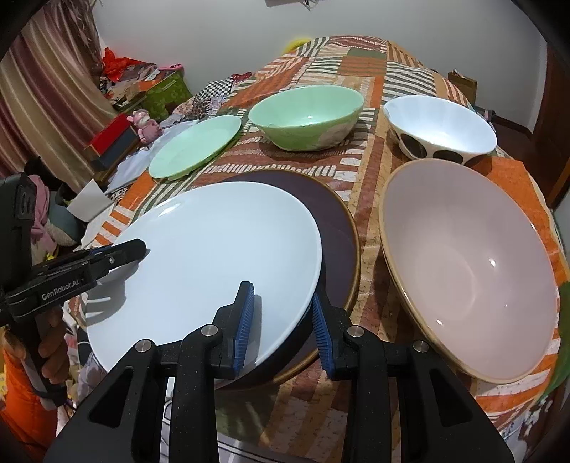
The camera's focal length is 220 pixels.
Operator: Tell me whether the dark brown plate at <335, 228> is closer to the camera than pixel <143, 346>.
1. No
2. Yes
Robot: 1.
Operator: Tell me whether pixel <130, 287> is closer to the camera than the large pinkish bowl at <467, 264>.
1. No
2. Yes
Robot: 1.
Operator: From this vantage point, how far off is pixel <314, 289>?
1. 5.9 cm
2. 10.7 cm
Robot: 2.
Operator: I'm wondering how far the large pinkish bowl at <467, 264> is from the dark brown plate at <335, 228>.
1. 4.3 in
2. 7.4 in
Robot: 1.
